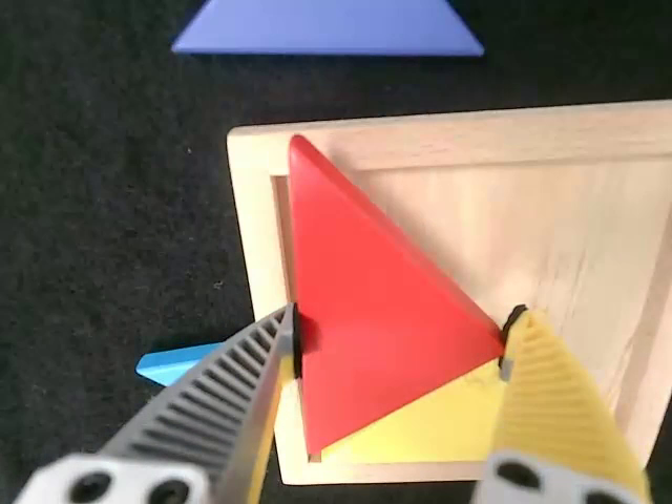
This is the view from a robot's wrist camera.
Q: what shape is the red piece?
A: a triangle
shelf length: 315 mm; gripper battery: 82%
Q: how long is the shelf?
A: 315 mm
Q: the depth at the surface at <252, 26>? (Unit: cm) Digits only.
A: 10
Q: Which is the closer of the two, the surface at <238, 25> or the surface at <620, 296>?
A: surface at <238, 25>
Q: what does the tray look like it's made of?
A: light-coloured wood
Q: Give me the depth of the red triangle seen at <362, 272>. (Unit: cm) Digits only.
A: 11
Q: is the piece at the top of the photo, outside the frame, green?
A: no, that piece is a purplish blue.
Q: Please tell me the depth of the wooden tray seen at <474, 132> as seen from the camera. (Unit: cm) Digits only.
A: 11
